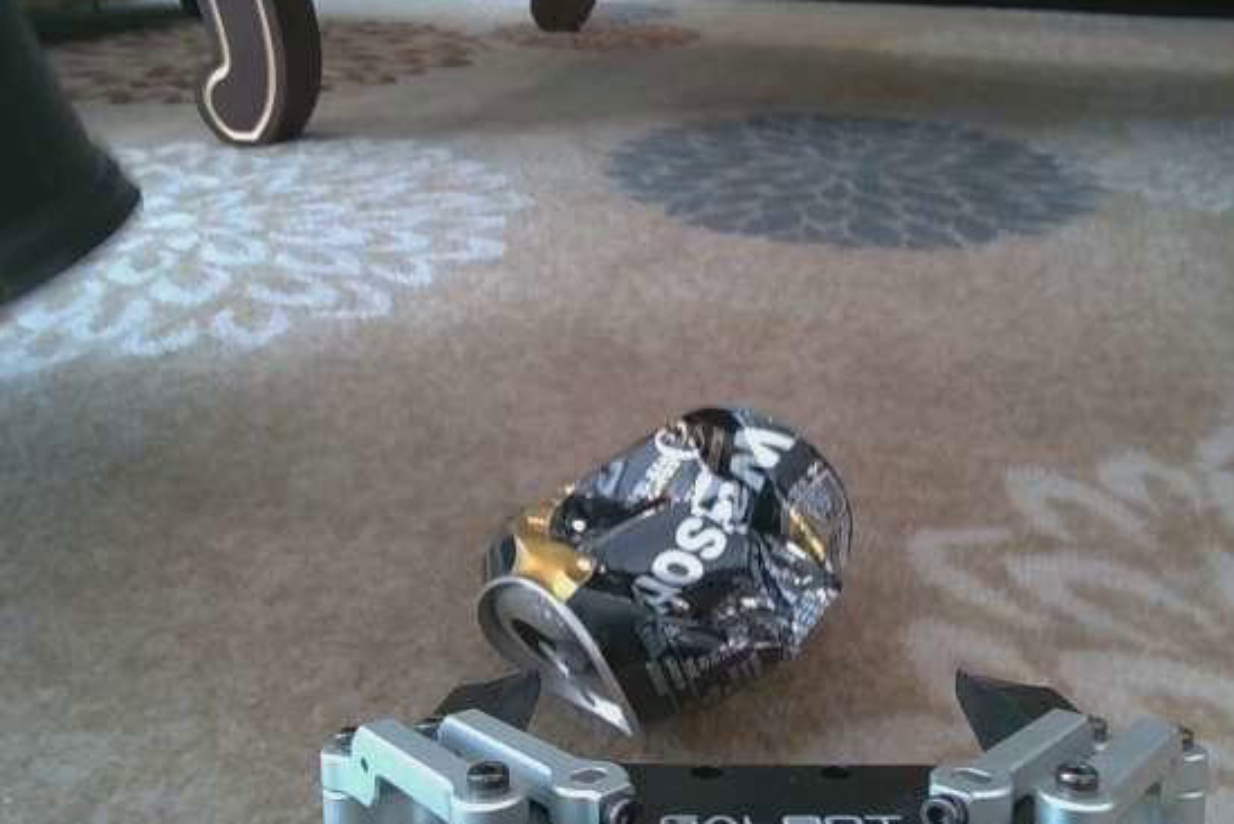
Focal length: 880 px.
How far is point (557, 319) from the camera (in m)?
0.441
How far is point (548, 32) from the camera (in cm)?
123.5
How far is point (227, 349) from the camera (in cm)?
41.1
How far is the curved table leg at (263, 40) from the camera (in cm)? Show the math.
Actual size ≈ 7.9 cm
Edge pixels: (212, 44), (317, 36)
Size in the image = √((317 - 212)² + (44 - 36)²) = 105 px
Depth = focal length · actual size / size in the image = 880 · 7.9 / 105 = 66.2 cm
